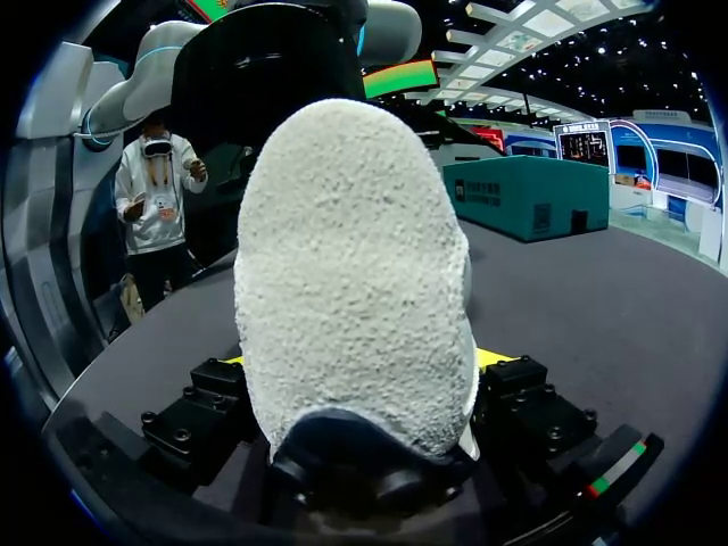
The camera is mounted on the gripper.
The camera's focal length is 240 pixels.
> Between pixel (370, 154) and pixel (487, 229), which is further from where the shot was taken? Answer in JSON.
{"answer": "pixel (487, 229)"}
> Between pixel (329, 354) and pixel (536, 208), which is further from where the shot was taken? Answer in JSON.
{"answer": "pixel (536, 208)"}
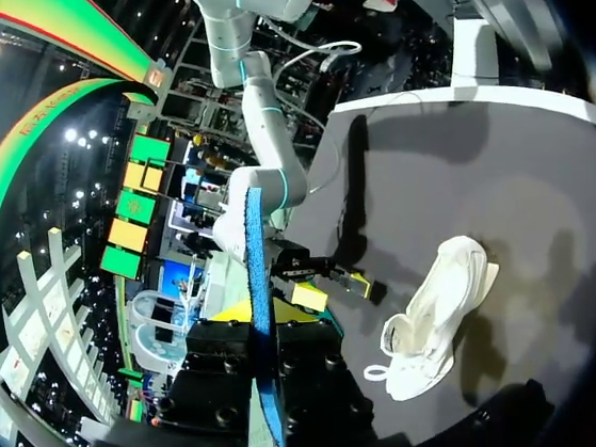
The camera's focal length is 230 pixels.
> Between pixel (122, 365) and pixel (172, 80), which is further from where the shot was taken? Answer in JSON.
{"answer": "pixel (122, 365)"}
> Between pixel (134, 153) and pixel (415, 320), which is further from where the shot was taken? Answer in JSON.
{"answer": "pixel (134, 153)"}
